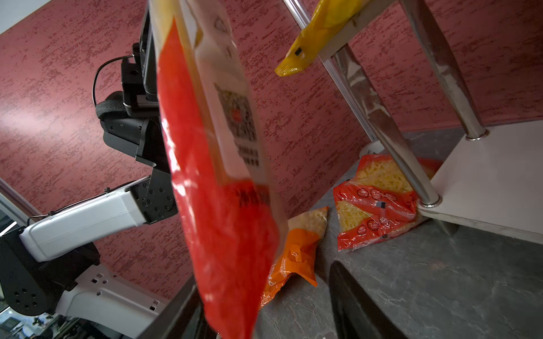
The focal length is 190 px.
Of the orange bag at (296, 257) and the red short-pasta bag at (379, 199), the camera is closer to the red short-pasta bag.
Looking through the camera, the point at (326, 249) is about 475 mm away.
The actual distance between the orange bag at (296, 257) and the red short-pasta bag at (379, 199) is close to 204 mm.
